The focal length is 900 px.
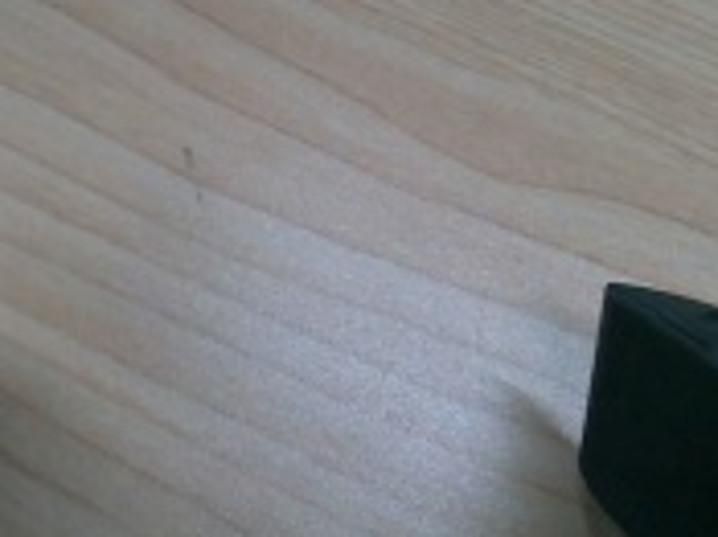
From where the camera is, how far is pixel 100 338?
0.11 m

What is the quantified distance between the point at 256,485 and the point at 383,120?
0.185ft

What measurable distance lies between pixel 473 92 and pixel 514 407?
0.160ft

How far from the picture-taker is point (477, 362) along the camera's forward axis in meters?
0.11

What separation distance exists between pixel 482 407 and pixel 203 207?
0.143 feet

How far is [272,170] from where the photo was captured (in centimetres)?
12.3

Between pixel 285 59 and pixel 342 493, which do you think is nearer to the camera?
pixel 342 493

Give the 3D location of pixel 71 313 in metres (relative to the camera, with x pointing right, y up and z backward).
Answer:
(-0.036, -0.006, -0.107)

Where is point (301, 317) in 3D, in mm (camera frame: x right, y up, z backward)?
(-8, -6, -113)

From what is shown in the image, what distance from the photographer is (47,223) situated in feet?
0.37

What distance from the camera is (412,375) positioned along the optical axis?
112 millimetres

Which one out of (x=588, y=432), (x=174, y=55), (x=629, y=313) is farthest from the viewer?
(x=174, y=55)

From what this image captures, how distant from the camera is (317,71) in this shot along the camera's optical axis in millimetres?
133

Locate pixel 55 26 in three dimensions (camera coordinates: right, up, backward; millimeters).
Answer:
(-46, 37, -130)

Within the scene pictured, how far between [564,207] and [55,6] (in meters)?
0.08

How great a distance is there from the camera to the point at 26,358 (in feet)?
0.34

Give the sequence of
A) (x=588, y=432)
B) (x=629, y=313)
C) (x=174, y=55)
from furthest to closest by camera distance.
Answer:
(x=174, y=55) → (x=588, y=432) → (x=629, y=313)

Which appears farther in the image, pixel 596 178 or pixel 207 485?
pixel 596 178

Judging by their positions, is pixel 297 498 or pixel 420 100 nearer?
pixel 297 498

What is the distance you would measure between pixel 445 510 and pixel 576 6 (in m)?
0.08

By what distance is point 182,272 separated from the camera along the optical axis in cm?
11.3

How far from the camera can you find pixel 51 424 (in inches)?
3.94
